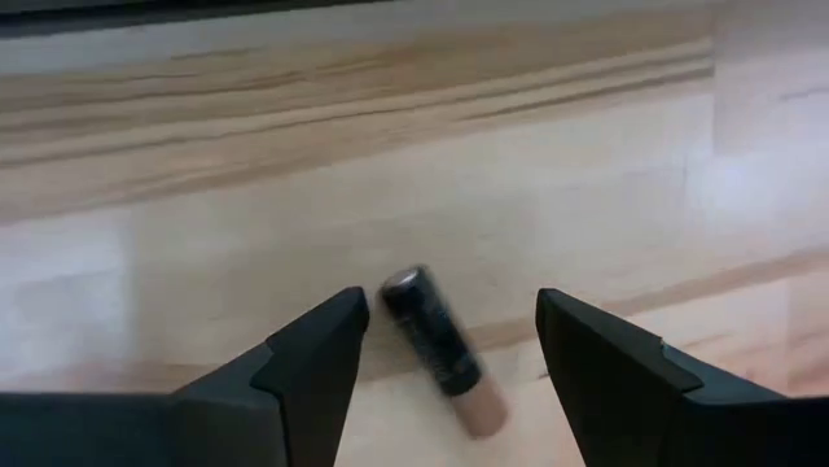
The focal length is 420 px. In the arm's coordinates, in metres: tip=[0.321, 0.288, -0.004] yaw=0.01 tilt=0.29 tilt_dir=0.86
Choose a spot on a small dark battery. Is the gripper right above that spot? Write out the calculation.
Small dark battery: pixel (419, 309)
Going straight down, the gripper lands at: (454, 308)
Gap right in the image ~ -0.010 m
Gap up in the image ~ 0.001 m
Image right, in the arm's axes = (cos(yaw), sin(yaw)) = (cos(0.01), sin(0.01)) = (1.000, 0.010)
Image up, in the arm's axes = (-sin(yaw), cos(yaw)) = (-0.010, 1.000)
Move = gap right * image right + gap up * image up = -0.010 * (1.000, 0.010) + 0.001 * (-0.010, 1.000) = (-0.010, 0.001) m
Target = tip + move = (0.321, 0.288) + (-0.010, 0.001) = (0.311, 0.289) m
Length of the move = sqrt((-0.010)**2 + 0.001**2) = 0.010 m
Lined up (within 0.02 m)? 0.010 < 0.02, so yes
